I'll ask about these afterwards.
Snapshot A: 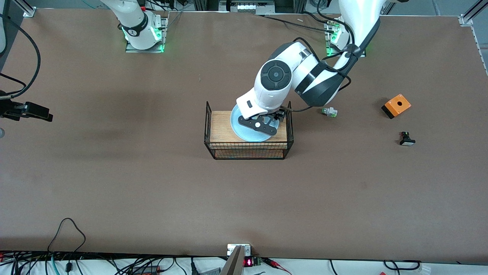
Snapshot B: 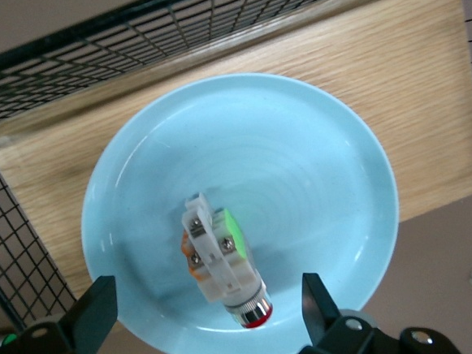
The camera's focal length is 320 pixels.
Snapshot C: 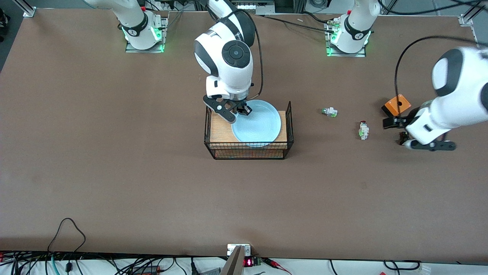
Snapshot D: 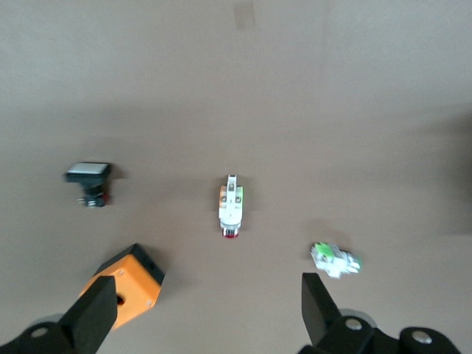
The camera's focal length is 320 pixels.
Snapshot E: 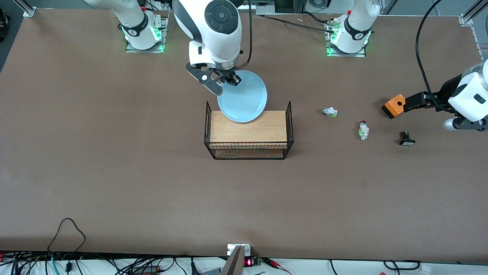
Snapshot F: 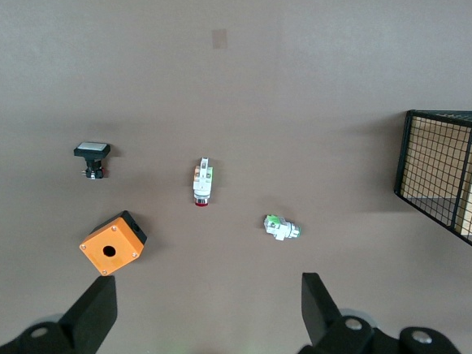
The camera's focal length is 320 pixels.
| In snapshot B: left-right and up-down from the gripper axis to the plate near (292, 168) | 2 in to the right, 2 in up. |
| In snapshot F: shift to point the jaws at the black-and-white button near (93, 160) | 9 in to the left, 1 in up. |
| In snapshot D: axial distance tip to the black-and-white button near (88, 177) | 10 in. |
